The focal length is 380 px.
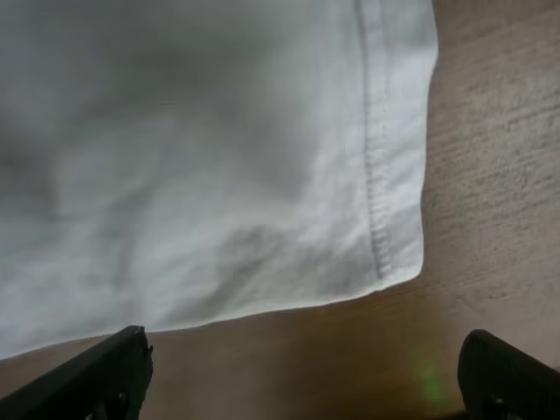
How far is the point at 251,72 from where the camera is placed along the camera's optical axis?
0.105m

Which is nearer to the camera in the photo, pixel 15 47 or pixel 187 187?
pixel 15 47

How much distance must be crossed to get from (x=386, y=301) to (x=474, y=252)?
4.4 cm

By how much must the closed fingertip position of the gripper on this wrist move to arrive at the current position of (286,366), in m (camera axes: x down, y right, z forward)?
(0.046, -0.002, 0.101)

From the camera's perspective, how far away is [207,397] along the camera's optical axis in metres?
0.209

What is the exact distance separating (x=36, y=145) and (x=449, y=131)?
0.129 metres

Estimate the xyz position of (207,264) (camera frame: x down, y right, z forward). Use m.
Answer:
(0.021, -0.028, 0.149)

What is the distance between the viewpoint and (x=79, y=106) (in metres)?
0.111

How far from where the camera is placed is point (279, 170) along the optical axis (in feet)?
0.407

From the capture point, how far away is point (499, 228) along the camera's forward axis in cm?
14.7

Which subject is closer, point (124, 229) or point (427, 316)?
point (124, 229)

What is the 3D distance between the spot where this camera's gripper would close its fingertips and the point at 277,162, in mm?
57

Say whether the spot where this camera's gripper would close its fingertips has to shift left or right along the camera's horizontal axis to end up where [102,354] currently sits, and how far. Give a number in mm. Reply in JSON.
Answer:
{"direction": "left", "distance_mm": 41}

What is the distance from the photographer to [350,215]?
136mm

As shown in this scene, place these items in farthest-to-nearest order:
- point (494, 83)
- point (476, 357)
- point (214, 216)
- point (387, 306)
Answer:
point (387, 306), point (214, 216), point (494, 83), point (476, 357)

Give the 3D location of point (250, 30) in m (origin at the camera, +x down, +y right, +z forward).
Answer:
(-0.047, -0.008, 0.099)

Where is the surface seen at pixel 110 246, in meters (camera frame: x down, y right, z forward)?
(0.013, -0.062, 0.142)

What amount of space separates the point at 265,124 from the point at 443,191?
71 mm

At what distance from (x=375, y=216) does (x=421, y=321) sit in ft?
0.244

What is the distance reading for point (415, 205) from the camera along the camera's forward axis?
0.136 metres

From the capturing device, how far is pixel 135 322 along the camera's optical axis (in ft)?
0.548

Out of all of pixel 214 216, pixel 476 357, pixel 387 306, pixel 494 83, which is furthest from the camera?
pixel 387 306

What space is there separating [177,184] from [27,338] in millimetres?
110

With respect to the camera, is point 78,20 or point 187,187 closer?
point 78,20

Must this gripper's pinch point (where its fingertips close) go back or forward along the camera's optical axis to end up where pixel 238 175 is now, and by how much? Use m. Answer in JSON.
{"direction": "forward", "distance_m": 0.030}

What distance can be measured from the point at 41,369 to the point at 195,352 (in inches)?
2.88

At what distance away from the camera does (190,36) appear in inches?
3.93
